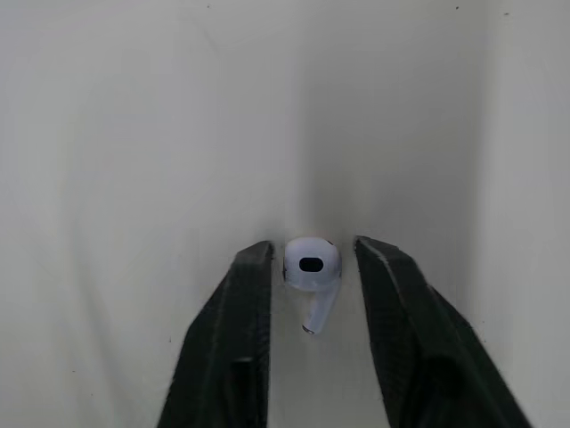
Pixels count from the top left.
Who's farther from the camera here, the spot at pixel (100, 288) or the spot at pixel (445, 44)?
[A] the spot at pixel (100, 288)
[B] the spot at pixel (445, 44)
A

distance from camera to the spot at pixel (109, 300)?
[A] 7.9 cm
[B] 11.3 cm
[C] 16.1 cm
B

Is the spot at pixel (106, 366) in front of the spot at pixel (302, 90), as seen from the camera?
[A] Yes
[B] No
B

